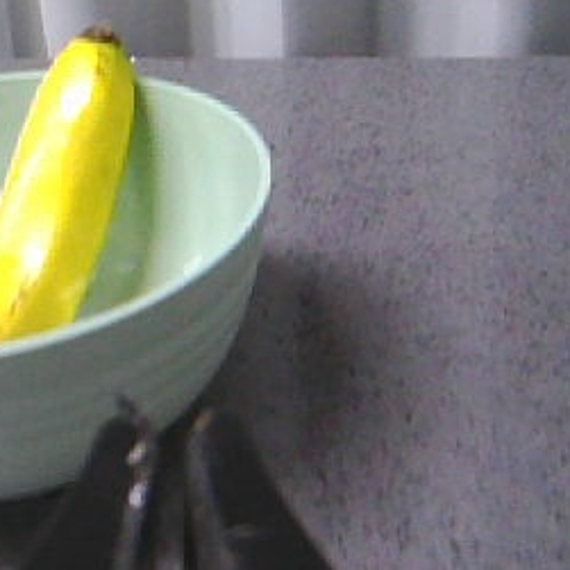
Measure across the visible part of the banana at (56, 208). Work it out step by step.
Real span ~ 4.1 cm
Edges: (5, 185), (105, 232)
Span in pixels = sqrt((105 - 5)**2 + (232 - 185)**2) = 110 px
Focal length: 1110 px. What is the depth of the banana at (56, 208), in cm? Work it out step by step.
Distance from the camera = focal length * real span / span in pixels = 1110 * 4.1 / 110 = 41.4 cm
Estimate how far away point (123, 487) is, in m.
0.096
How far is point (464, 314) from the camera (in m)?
0.442
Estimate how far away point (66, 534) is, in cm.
8.8
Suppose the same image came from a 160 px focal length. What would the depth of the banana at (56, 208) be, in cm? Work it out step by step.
Distance from the camera = focal length * real span / span in pixels = 160 * 4.1 / 110 = 6.0 cm
